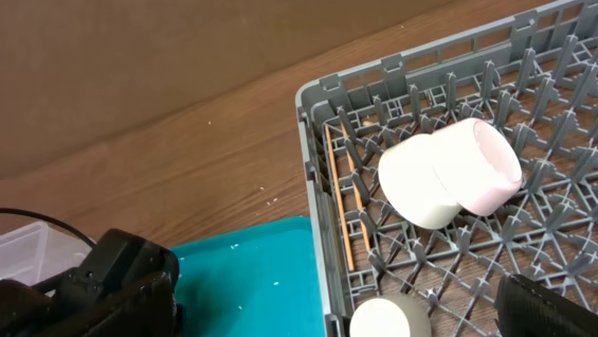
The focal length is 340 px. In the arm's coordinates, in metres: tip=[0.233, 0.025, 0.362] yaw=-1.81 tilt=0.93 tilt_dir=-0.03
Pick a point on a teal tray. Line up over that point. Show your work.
Teal tray: at (248, 290)
Where the gripper would land: (410, 328)
Offset right in the image: about -0.238 m
Offset up in the image: about 0.055 m
Image right, in the arm's axes = (cos(yaw), sin(yaw)) = (cos(-1.81), sin(-1.81)) = (-0.237, -0.972)
Image up, in the arm's axes = (-sin(yaw), cos(yaw)) = (0.972, -0.237)
Move = offset right * image right + offset up * image up = -0.238 * (-0.237, -0.972) + 0.055 * (0.972, -0.237) = (0.110, 0.218) m
New position = tip + move = (0.233, 0.025) + (0.110, 0.218) = (0.343, 0.243) m
Length of the move = sqrt(0.110^2 + 0.218^2) = 0.244 m
Lined up before the move (within 0.02 m)? 0.244 >= 0.02, so no
